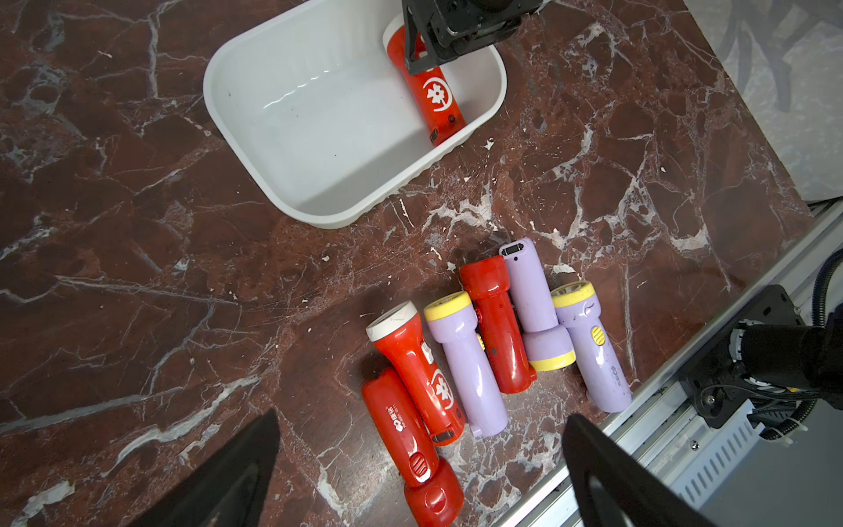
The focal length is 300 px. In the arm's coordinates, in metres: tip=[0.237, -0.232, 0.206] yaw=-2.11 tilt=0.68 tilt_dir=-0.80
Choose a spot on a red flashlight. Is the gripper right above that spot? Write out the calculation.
Red flashlight: pixel (484, 277)
Going straight down, the gripper lands at: (377, 358)
Gap right in the picture ~ 0.095 m
Gap up in the picture ~ 0.070 m
Picture right, in the arm's axes = (cos(yaw), sin(yaw)) = (cos(-2.11), sin(-2.11)) = (-0.513, -0.858)
Picture up, in the arm's axes = (-sin(yaw), cos(yaw)) = (0.858, -0.513)
Move = gap right * picture right + gap up * picture up = 0.095 * (-0.513, -0.858) + 0.070 * (0.858, -0.513) = (0.011, -0.117) m
Goal = tip + move = (0.237, -0.232) + (0.011, -0.117) = (0.248, -0.349) m
Distance to move = sqrt(0.011**2 + (-0.117)**2) = 0.118 m
Lined up (within 0.02 m)? 0.118 >= 0.02, so no
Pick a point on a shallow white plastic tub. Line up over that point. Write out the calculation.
Shallow white plastic tub: pixel (317, 117)
Going straight down, the gripper lands at: (377, 358)
Gap right in the picture ~ -0.066 m
Gap up in the picture ~ 0.225 m
Picture right, in the arm's axes = (cos(yaw), sin(yaw)) = (cos(-2.11), sin(-2.11)) = (-0.513, -0.858)
Picture up, in the arm's axes = (-sin(yaw), cos(yaw)) = (0.858, -0.513)
Move = gap right * picture right + gap up * picture up = -0.066 * (-0.513, -0.858) + 0.225 * (0.858, -0.513) = (0.227, -0.059) m
Goal = tip + move = (0.237, -0.232) + (0.227, -0.059) = (0.464, -0.291) m
Distance to move = sqrt(0.227**2 + (-0.059)**2) = 0.235 m
Lined up to begin with (within 0.02 m)? 0.235 >= 0.02, so no
